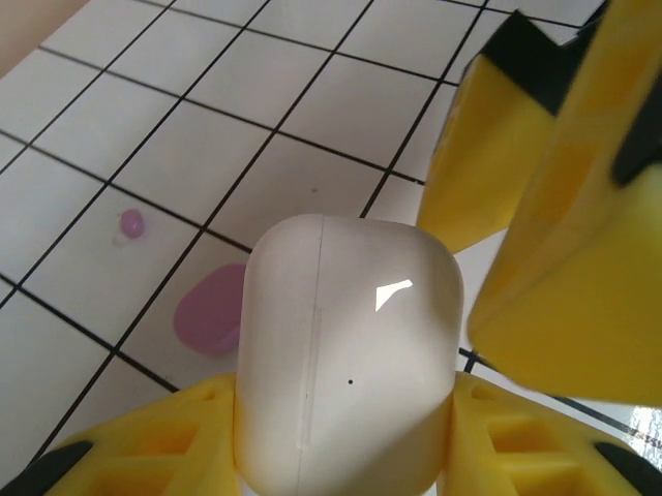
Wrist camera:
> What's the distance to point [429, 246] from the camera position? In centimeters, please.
8.0 centimetres
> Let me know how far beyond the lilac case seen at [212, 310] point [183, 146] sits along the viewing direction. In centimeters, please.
9.4 centimetres
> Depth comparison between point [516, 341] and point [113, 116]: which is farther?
Point [113, 116]
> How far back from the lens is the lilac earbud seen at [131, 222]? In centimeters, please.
29.8 centimetres
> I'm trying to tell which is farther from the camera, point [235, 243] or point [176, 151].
Point [176, 151]
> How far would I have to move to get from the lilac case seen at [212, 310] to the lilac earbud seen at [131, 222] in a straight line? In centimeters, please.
11.0 centimetres
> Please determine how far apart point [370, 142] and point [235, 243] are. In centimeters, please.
12.8 centimetres
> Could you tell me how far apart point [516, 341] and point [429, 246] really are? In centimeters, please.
2.7 centimetres
